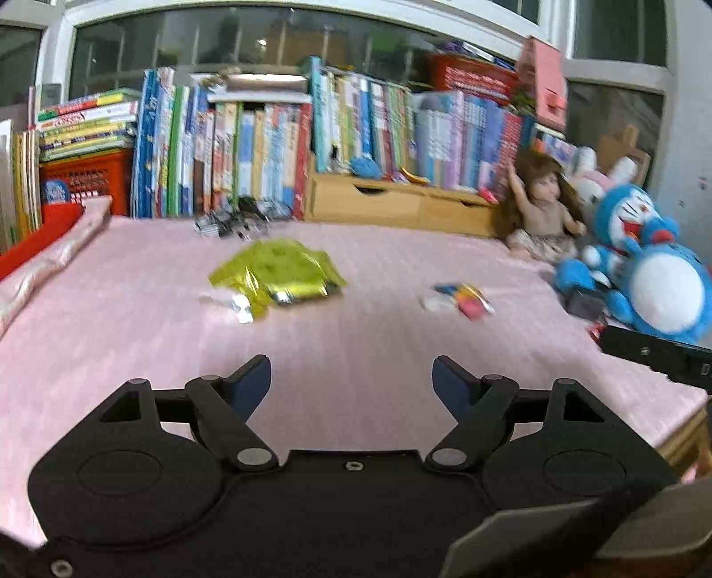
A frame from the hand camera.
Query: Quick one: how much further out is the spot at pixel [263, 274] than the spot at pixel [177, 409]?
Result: 26.8 centimetres
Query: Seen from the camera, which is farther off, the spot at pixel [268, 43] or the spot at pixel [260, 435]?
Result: The spot at pixel [268, 43]
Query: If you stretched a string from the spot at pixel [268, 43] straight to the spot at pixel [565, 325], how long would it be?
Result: 92.0 centimetres
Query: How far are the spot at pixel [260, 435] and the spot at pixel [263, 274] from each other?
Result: 17.9 centimetres
